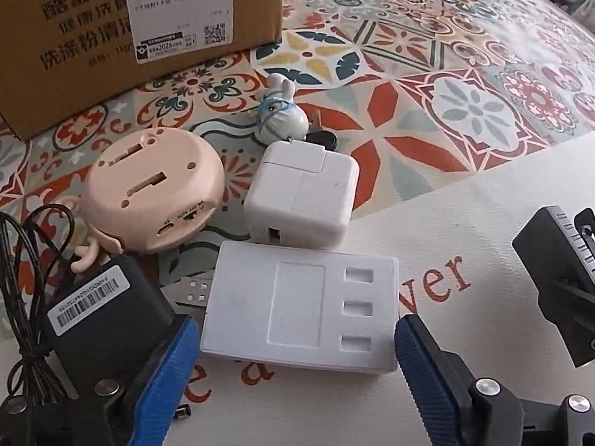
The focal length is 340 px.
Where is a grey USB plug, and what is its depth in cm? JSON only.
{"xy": [191, 291], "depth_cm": 14.9}
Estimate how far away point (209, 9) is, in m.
0.199
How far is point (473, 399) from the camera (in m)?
0.069
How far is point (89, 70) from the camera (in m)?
0.190
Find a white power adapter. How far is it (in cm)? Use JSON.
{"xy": [301, 307], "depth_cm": 12.9}
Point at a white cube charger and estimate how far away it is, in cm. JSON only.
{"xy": [301, 193], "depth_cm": 14.1}
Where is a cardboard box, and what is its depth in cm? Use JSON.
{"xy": [123, 4], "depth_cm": 16.4}
